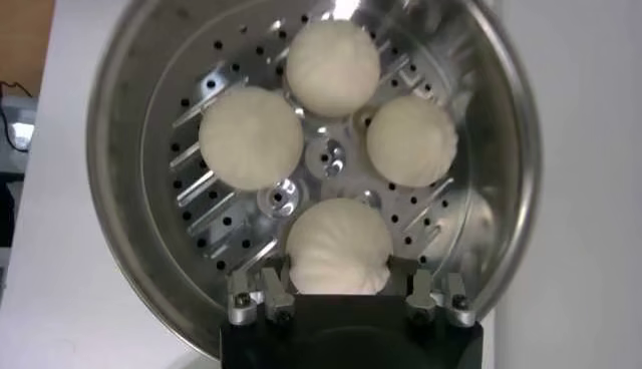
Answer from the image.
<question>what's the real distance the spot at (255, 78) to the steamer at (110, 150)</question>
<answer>130 mm</answer>
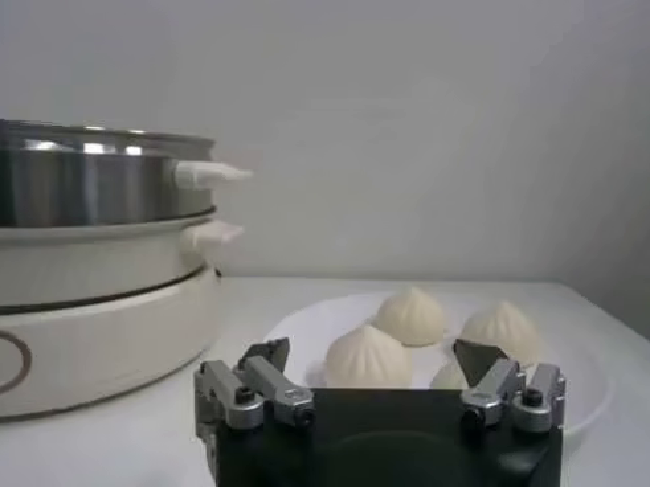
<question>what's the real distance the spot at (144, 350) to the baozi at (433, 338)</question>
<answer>277 mm</answer>
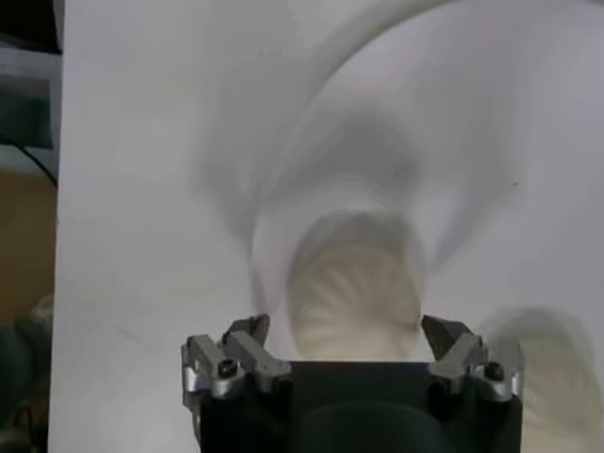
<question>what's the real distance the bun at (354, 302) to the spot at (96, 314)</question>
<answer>162 mm</answer>
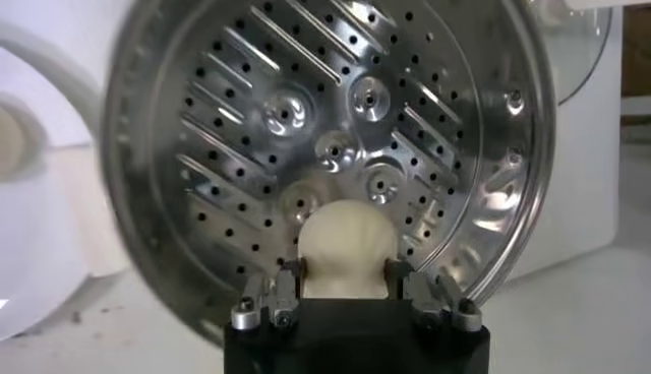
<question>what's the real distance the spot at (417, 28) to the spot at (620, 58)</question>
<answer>484 mm</answer>
